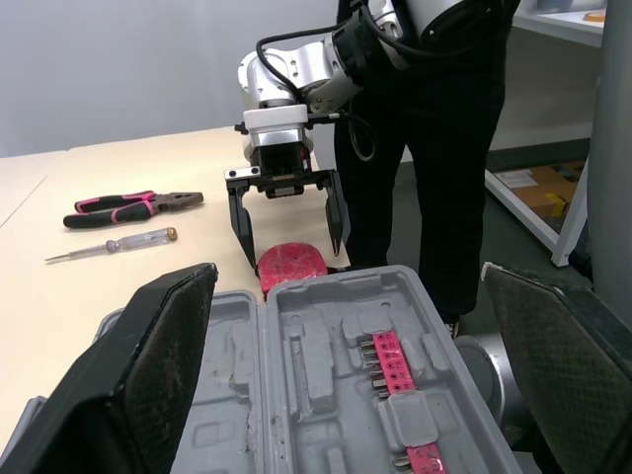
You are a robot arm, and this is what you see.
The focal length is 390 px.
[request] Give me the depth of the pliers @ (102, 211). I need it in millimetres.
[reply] It's roughly 437 millimetres from the lens.
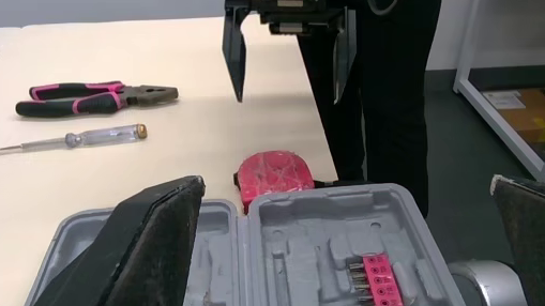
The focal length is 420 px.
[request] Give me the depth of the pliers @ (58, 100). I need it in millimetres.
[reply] It's roughly 445 millimetres from the lens.
